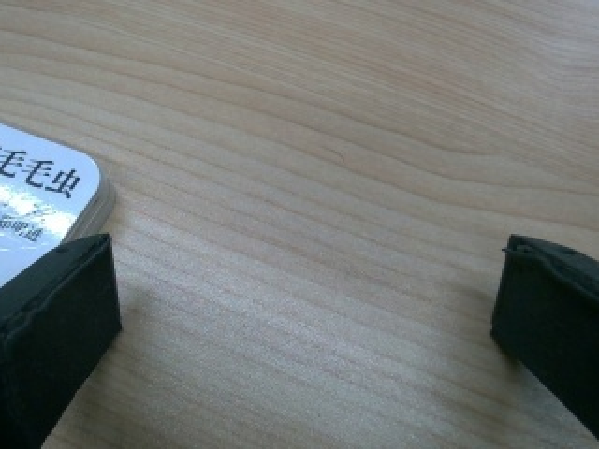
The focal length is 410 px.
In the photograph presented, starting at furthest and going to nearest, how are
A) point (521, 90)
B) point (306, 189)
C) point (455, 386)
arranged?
point (521, 90) → point (306, 189) → point (455, 386)

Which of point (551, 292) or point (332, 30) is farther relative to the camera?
point (332, 30)

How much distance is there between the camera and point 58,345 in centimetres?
6.1

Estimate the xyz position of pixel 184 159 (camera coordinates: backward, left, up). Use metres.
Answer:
(-0.115, 0.033, 0.019)

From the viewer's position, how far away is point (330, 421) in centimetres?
8.8

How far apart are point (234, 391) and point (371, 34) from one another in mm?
123

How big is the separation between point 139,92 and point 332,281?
85 millimetres

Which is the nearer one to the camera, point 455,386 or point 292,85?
point 455,386

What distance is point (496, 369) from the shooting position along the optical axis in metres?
0.095

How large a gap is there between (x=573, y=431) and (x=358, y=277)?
0.055 meters

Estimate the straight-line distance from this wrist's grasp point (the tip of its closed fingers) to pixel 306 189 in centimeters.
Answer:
1.6

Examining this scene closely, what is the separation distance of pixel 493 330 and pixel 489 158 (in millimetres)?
51

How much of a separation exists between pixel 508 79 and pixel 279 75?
0.243 ft

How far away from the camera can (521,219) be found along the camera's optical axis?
0.113 m

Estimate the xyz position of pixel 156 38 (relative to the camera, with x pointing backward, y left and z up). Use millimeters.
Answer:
(-138, 50, 65)

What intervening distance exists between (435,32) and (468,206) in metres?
0.070

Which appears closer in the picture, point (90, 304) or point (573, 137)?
point (90, 304)

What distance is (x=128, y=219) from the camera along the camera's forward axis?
106 mm

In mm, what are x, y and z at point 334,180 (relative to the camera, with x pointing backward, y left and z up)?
(-115, -9, 12)

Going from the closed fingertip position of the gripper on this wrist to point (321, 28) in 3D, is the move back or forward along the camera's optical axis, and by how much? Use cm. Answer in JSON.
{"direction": "forward", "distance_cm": 3.1}

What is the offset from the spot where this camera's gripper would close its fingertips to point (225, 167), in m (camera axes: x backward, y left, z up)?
(-0.002, 0.021, 0.023)

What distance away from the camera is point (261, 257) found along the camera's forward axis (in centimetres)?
10.3

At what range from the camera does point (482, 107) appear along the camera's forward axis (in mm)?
130

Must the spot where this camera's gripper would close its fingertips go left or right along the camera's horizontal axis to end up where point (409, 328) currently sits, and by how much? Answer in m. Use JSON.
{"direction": "right", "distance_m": 0.025}

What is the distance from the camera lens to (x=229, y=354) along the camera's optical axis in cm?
9.2

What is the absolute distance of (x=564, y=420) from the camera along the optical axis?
0.091 meters

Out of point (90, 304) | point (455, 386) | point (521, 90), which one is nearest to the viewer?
point (90, 304)
